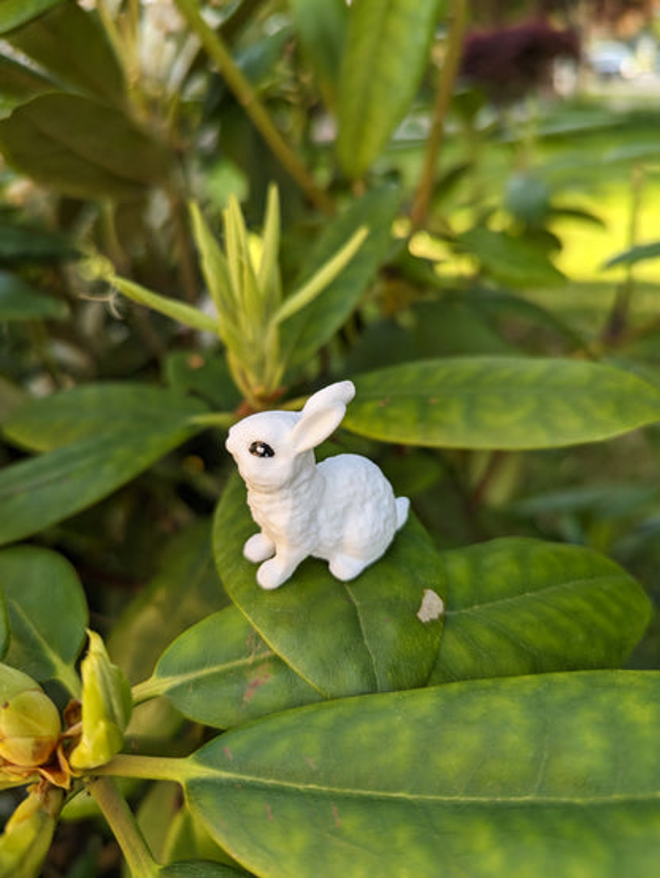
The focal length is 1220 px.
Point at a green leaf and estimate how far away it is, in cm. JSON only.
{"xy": [351, 607], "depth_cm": 21.8}
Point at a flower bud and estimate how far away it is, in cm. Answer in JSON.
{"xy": [100, 708], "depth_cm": 19.2}
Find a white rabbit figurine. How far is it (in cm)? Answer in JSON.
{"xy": [311, 492], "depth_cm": 22.0}
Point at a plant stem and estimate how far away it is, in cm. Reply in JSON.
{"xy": [148, 767], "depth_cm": 21.0}
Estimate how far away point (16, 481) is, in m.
0.272
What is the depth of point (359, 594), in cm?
22.1
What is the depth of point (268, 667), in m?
0.221
